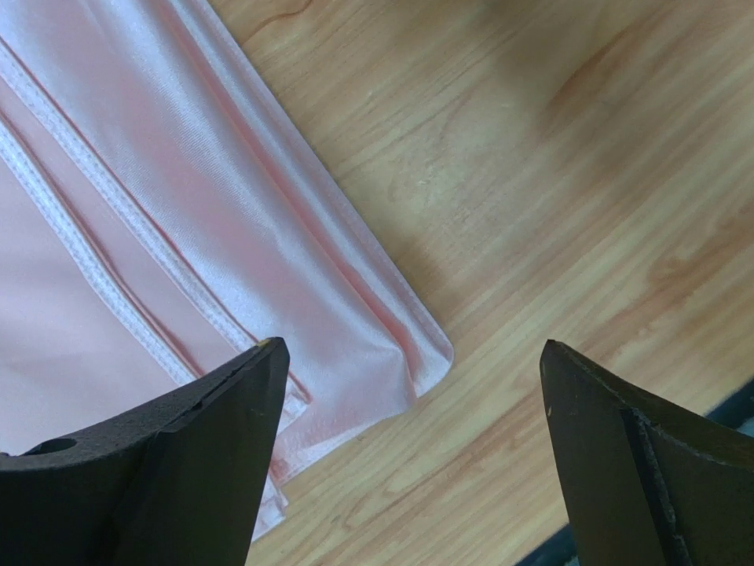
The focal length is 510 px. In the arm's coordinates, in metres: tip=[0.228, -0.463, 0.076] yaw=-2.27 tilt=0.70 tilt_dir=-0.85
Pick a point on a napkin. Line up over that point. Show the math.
Napkin: at (83, 213)
Where the gripper would land: (395, 304)
Error right in the image: about -0.117 m
Error up in the image: about 0.037 m
Image right, in the arm's axes = (cos(yaw), sin(yaw)) = (cos(-2.27), sin(-2.27)) = (-0.644, -0.765)
Image up, in the arm's axes = (-sin(yaw), cos(yaw)) = (0.765, -0.644)
Move = error right * image right + error up * image up = -0.117 * (-0.644, -0.765) + 0.037 * (0.765, -0.644) = (0.104, 0.066) m
Goal = tip + move = (0.228, -0.463) + (0.104, 0.066) = (0.332, -0.397) m
Distance to move = sqrt(0.104^2 + 0.066^2) = 0.123 m
Already lined up (within 0.02 m)? 0.123 >= 0.02, so no
